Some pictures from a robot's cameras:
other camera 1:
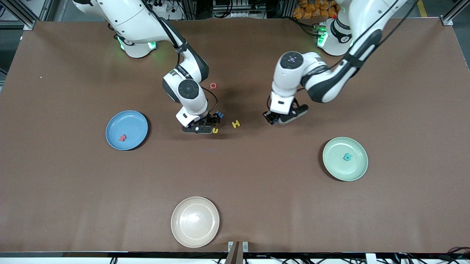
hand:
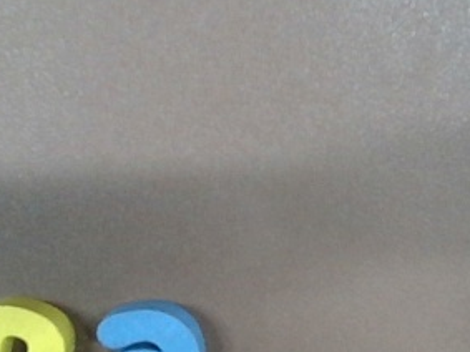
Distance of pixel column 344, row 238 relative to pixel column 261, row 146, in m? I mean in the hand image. 0.028 m
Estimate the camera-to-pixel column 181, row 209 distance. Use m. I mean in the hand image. 0.148 m
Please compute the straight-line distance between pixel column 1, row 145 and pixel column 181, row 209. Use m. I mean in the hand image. 0.044 m
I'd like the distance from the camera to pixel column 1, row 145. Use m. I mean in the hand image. 0.150 m
